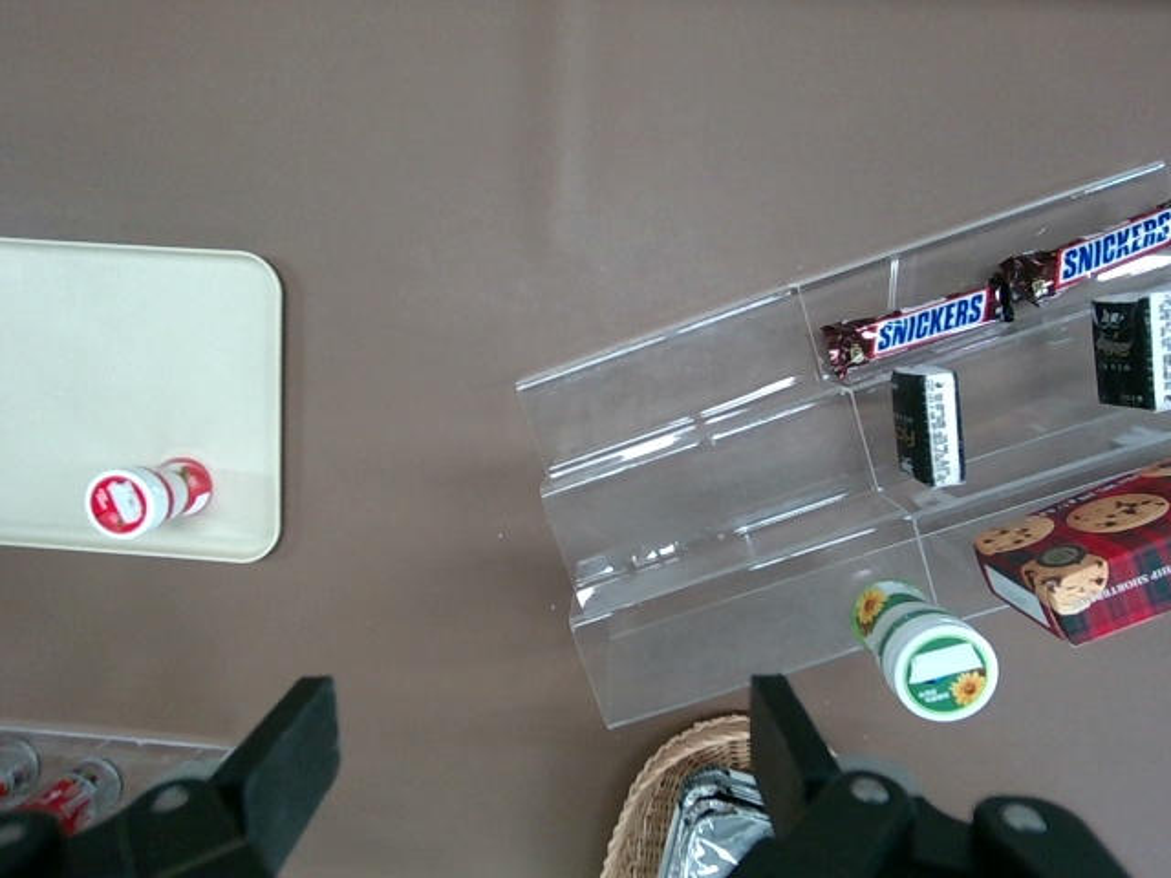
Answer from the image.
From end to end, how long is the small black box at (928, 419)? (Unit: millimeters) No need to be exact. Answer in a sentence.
The physical length of the small black box at (928, 419) comes to roughly 75 millimeters.
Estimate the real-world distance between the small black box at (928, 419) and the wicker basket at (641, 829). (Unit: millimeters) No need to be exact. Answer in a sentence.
As the crow flies, the small black box at (928, 419) to the wicker basket at (641, 829) is 406 millimeters.
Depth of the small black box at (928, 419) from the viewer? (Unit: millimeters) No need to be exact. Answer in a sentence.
Relative to the camera, the small black box at (928, 419) sits at a depth of 450 millimeters.
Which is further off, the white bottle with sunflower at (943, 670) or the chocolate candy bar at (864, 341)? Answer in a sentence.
Of the white bottle with sunflower at (943, 670) and the chocolate candy bar at (864, 341), the more remote from the camera is the chocolate candy bar.
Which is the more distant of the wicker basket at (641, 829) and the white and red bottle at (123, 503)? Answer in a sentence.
Seen from the camera, of the wicker basket at (641, 829) and the white and red bottle at (123, 503) the further one is the wicker basket.
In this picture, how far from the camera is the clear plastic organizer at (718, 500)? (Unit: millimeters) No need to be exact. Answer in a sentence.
The distance from the camera to the clear plastic organizer at (718, 500) is 584 millimeters.
